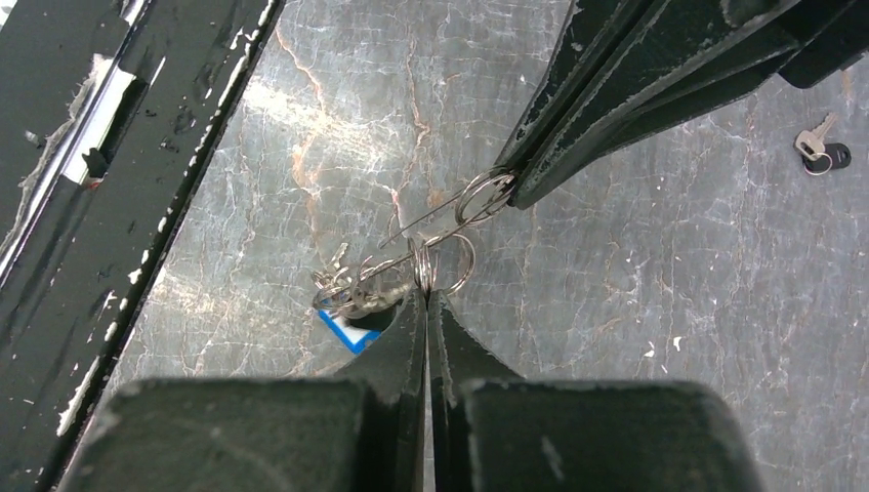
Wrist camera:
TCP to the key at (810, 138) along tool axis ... 0.22m.
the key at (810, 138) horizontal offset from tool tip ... 0.31m right.
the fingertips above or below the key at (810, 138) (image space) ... Below.
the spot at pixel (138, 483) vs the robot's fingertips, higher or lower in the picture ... Lower.
